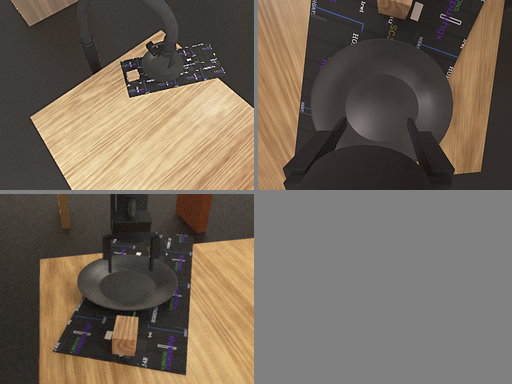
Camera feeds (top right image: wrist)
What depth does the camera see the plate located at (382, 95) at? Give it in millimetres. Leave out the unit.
185
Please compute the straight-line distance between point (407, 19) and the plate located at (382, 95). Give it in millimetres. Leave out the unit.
121
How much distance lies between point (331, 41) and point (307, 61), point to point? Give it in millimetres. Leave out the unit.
51
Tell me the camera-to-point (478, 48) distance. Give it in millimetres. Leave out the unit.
171
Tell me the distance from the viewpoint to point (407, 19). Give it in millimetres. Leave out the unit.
158
